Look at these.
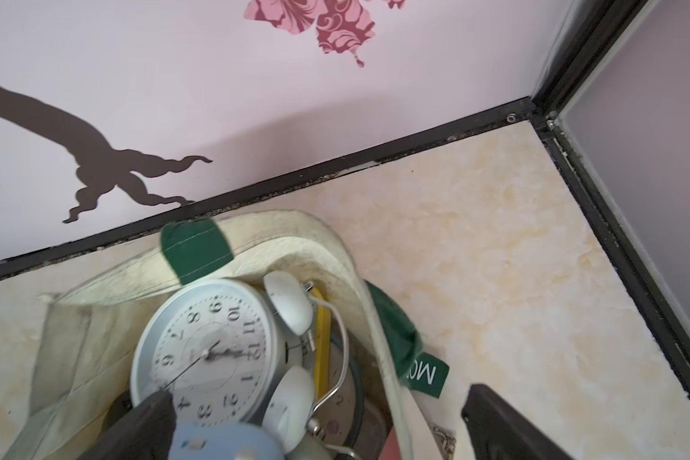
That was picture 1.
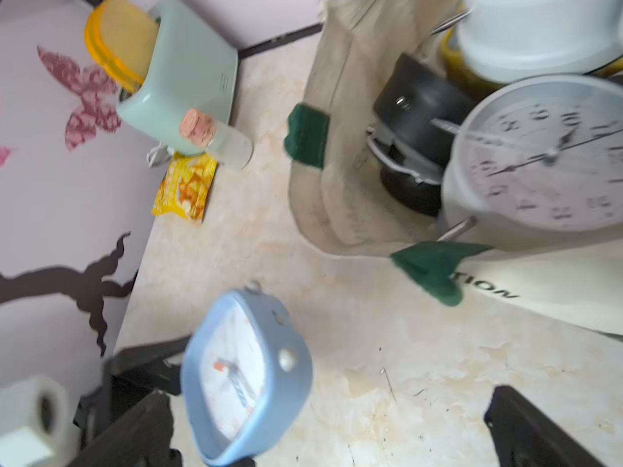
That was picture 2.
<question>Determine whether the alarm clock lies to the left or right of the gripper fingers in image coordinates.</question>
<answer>Right</answer>
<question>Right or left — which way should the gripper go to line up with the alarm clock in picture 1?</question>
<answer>Left</answer>
